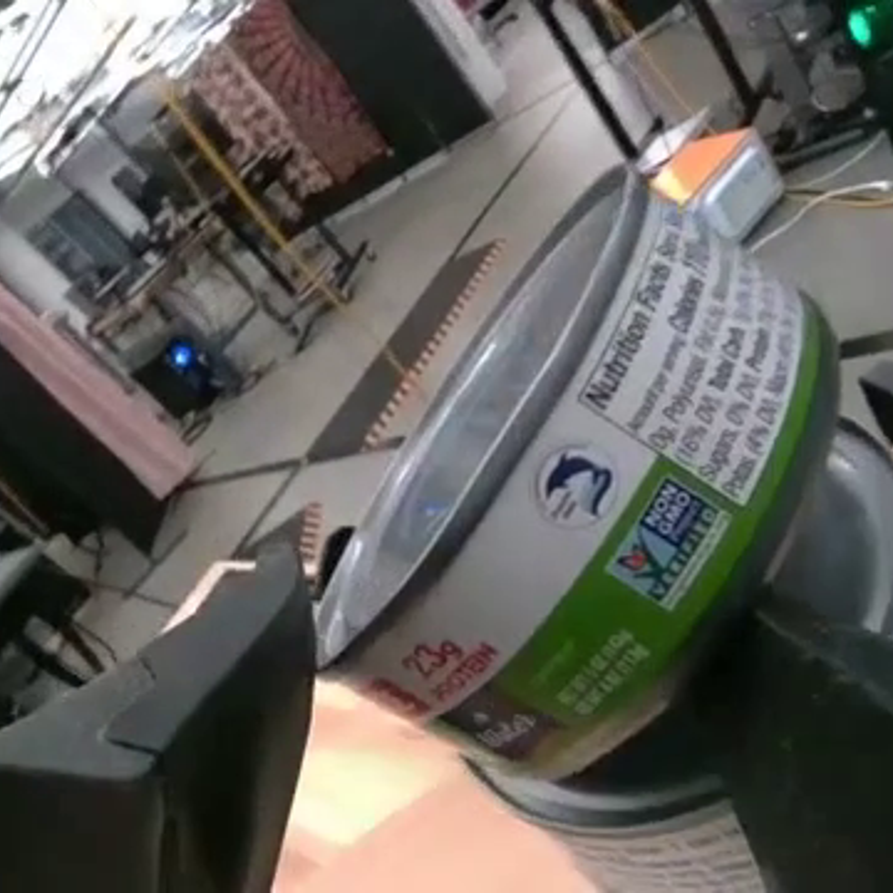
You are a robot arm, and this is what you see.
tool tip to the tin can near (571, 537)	0.028 meters
